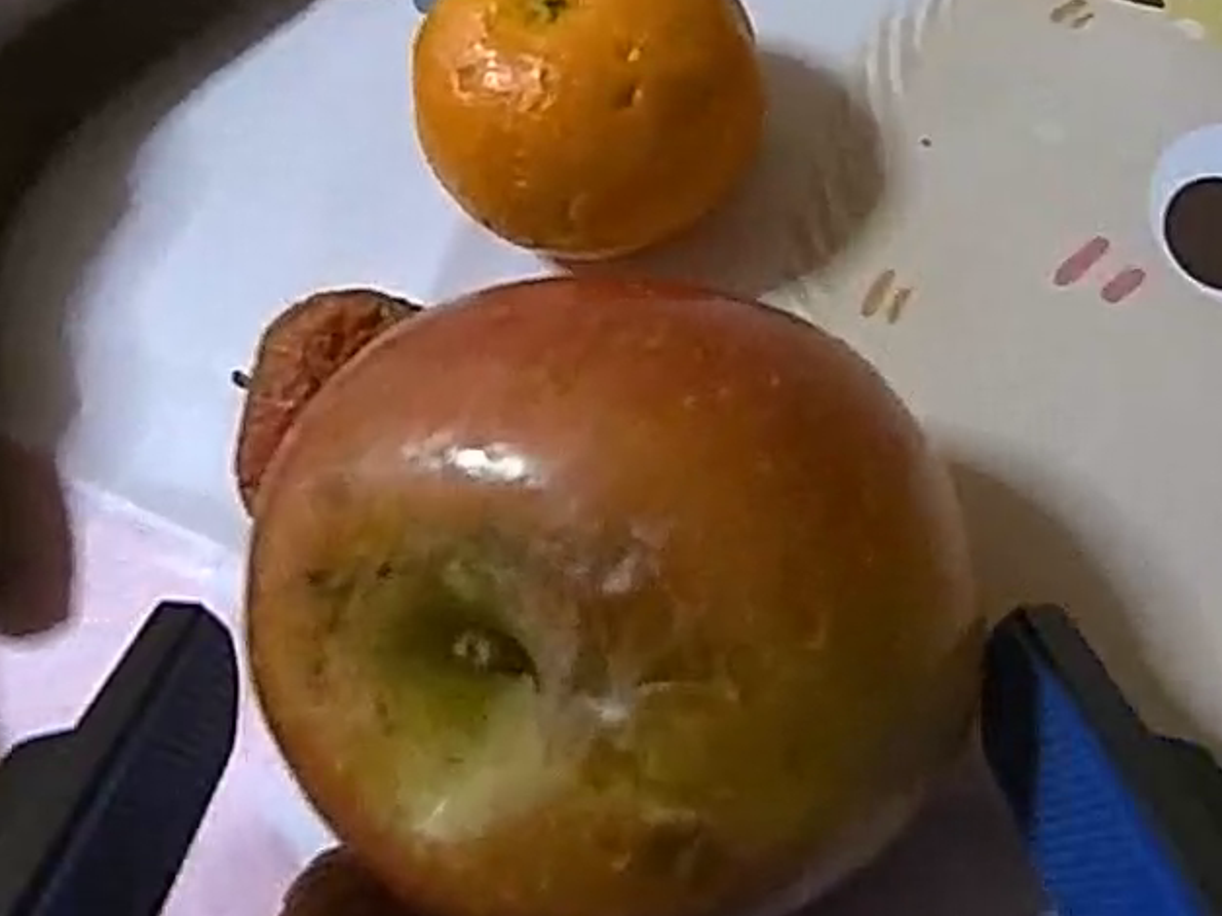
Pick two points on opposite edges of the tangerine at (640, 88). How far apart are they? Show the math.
True span ≈ 4.4 cm
Endpoints: (414, 88), (763, 88)
Span in the image = 763 - 414 = 349 px
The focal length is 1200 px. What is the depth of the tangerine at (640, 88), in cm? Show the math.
Distance = focal length × true span / span in the image = 1200 × 4.4 / 349 = 15.1 cm
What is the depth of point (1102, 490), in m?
0.14
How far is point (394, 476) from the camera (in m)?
0.09
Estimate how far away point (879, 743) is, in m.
0.09
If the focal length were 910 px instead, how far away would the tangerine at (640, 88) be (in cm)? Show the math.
Distance = focal length × true span / span in the image = 910 × 4.4 / 349 = 11.5 cm
